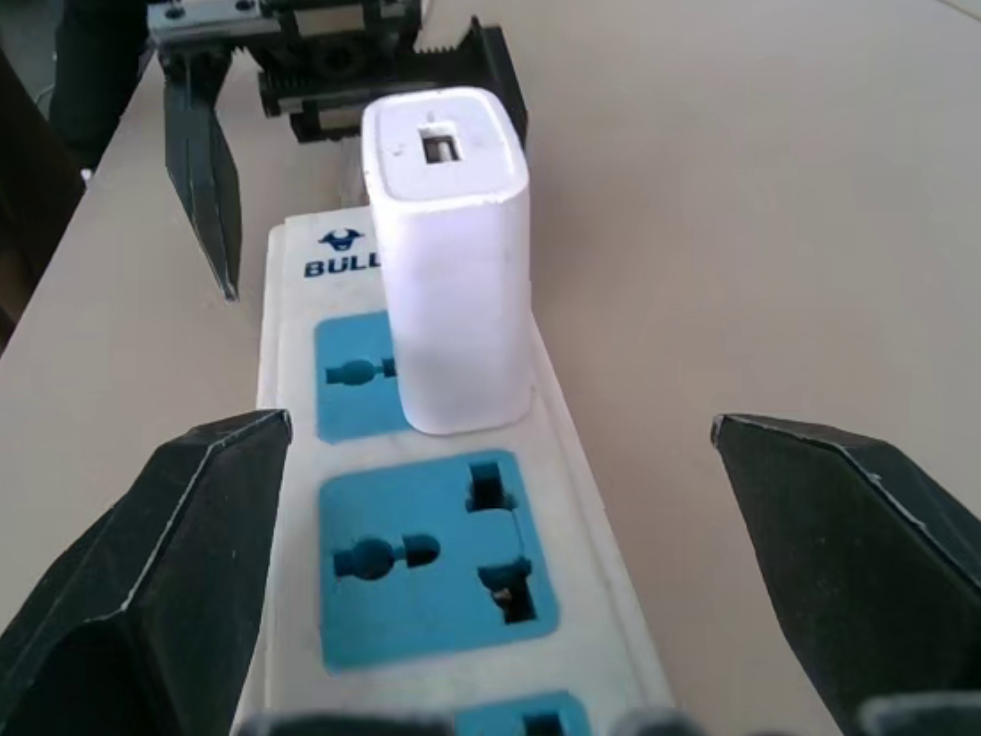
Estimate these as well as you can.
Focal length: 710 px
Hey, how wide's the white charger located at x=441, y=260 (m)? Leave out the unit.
0.023
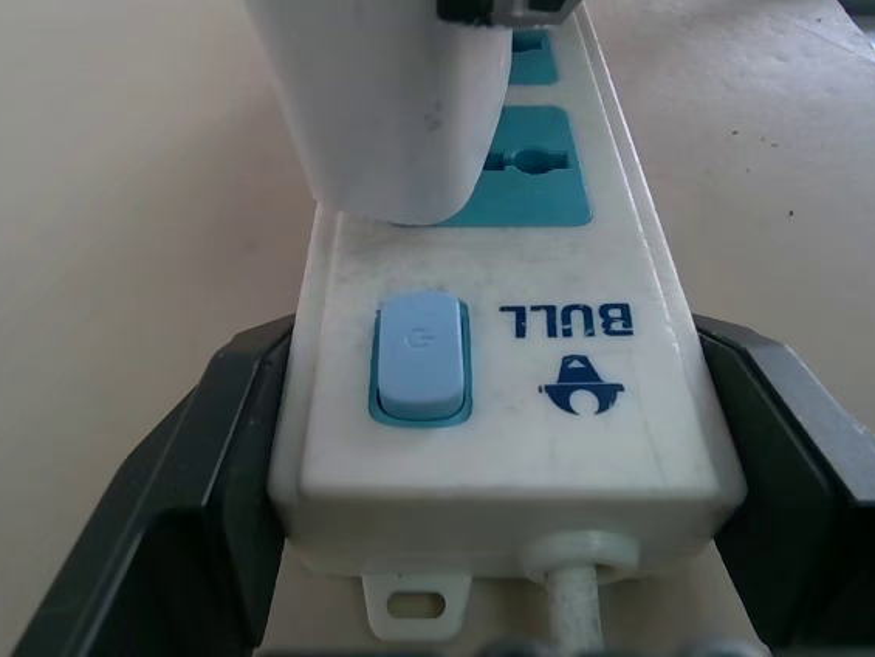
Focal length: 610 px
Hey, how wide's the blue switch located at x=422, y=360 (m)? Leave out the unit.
0.012
